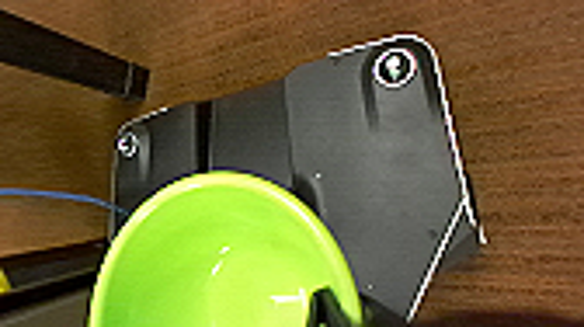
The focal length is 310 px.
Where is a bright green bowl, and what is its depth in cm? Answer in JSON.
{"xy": [224, 255], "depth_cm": 16.7}
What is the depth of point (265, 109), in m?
0.58
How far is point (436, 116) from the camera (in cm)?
41.6
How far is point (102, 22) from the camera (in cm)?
103.6
